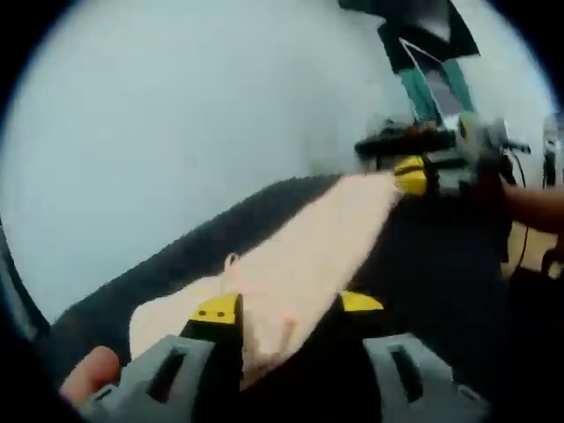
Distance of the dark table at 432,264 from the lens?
15.1 cm from the camera.
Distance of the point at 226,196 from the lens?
64.4 cm from the camera.
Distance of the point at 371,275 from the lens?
18.1 cm from the camera.
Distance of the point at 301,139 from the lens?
87.8 cm from the camera.
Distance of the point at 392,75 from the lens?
145.0 cm from the camera.
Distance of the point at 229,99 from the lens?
60.0 cm from the camera.
